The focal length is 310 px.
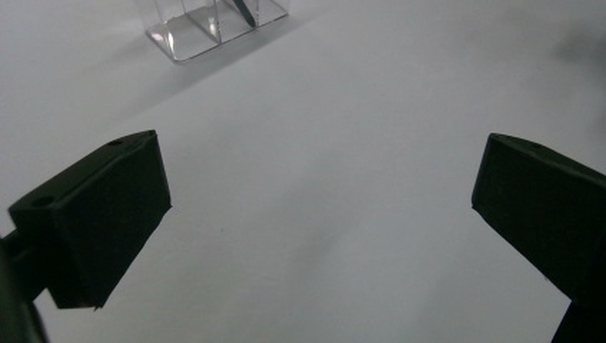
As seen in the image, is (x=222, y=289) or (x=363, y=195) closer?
(x=222, y=289)

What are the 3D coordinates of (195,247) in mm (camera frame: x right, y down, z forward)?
(-63, 45, 181)

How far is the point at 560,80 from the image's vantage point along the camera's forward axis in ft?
0.97

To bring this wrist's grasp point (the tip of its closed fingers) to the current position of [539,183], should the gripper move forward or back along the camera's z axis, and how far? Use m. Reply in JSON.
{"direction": "back", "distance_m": 0.038}

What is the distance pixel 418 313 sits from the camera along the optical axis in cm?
17.4

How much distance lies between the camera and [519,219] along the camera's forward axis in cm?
7.6

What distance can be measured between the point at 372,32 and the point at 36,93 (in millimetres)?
290

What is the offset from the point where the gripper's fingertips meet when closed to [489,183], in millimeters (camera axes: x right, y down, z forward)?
(46, 8, -23)

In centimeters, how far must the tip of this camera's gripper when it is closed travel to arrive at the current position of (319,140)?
12.5

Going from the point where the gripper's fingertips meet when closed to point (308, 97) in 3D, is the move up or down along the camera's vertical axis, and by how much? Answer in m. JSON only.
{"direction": "up", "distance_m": 0.055}

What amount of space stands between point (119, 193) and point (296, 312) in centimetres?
12.8

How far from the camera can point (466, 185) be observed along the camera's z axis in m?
0.22

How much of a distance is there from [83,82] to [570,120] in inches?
16.01

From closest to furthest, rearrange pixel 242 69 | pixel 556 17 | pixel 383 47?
pixel 242 69, pixel 383 47, pixel 556 17

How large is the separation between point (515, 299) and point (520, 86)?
0.20 metres

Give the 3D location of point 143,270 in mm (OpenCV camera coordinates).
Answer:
(-89, 55, 171)

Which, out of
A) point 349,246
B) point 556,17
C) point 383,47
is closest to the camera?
point 349,246

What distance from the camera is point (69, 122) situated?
218 millimetres

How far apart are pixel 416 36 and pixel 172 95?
240mm

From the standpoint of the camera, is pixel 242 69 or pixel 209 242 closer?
pixel 209 242

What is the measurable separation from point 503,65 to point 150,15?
319mm

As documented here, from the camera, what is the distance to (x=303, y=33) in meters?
0.30

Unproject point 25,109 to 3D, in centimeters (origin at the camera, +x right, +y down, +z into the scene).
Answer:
(-19.9, -4.5, 22.0)

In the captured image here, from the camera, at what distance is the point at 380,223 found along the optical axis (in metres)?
0.20

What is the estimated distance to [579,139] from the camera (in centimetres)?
25.8

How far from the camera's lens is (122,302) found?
162mm

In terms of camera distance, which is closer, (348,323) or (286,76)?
(348,323)
